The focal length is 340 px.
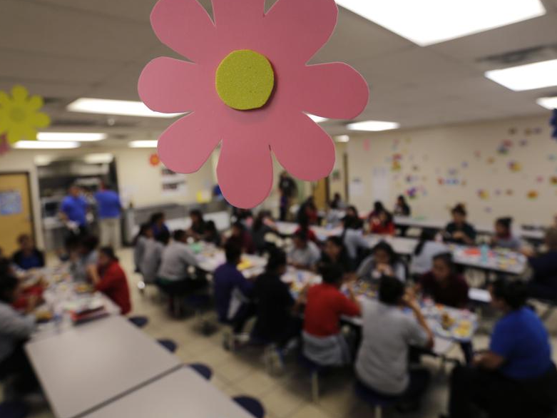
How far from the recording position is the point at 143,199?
9.30m

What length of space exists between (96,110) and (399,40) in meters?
3.26

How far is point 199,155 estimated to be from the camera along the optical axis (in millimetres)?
727

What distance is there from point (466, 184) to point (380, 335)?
6.28 m

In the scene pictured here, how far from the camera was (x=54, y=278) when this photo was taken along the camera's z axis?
4252 millimetres

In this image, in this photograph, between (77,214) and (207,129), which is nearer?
(207,129)

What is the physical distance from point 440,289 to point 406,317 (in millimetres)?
1206

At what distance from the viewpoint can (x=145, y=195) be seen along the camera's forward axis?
30.6 feet

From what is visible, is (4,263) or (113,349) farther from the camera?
(4,263)

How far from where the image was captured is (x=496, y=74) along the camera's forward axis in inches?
118

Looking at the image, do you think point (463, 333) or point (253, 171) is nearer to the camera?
point (253, 171)

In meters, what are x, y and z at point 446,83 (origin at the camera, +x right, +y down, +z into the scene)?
(1.62, -1.22, 3.32)

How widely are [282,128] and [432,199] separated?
27.2 feet

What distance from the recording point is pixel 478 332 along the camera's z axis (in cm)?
399

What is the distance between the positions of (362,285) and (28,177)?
816cm

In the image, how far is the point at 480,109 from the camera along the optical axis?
528 cm

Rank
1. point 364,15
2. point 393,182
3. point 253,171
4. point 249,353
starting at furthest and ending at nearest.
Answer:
point 393,182
point 249,353
point 364,15
point 253,171

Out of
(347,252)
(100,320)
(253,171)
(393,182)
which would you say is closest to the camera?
(253,171)

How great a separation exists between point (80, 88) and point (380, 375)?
3190 mm

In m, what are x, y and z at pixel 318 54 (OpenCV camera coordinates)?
(0.26, -1.03, 2.22)

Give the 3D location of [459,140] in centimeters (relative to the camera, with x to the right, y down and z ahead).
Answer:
(393, -151, 750)

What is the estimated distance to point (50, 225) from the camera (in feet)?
26.5

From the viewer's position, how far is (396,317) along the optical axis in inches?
93.4
